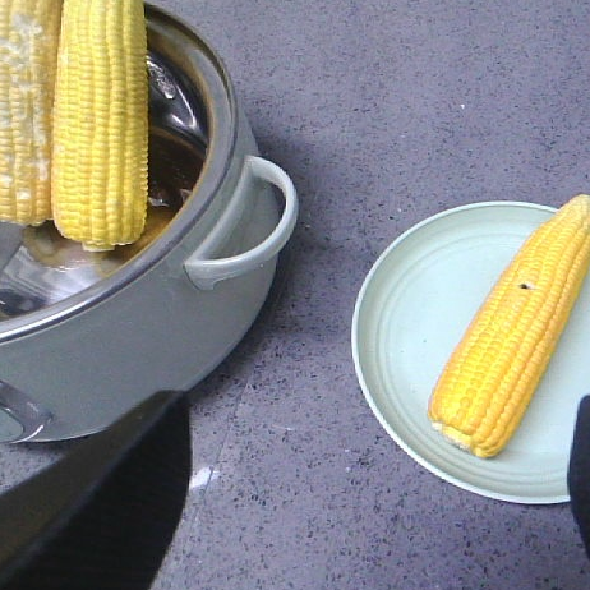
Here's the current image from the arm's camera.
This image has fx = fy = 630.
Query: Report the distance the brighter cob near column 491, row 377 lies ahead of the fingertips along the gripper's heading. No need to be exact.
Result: Around 0.20 meters to go.
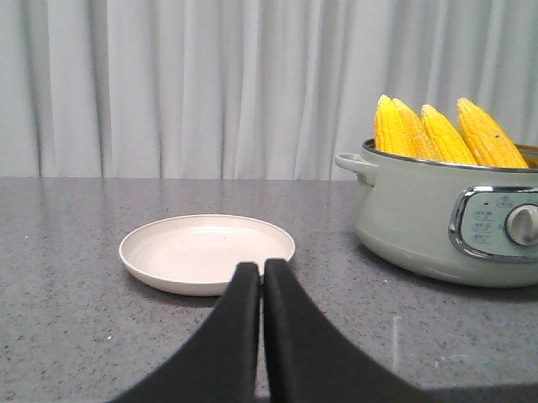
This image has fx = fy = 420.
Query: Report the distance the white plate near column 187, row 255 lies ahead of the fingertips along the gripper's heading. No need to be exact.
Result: Around 0.32 meters to go.
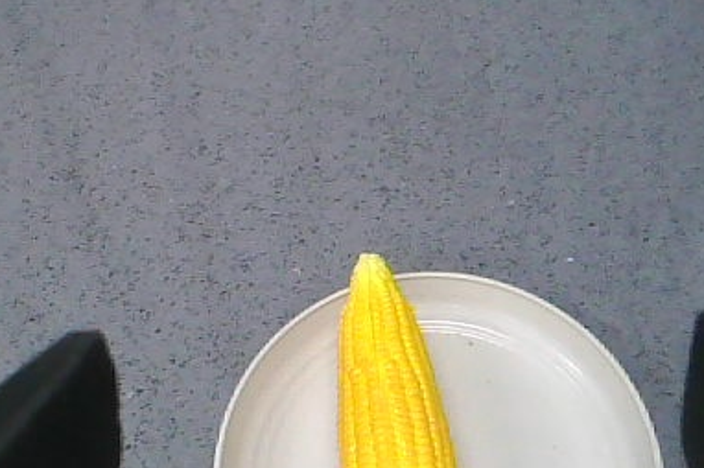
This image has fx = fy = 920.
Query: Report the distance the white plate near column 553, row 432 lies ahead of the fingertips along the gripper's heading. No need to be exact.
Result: Around 0.25 meters to go.
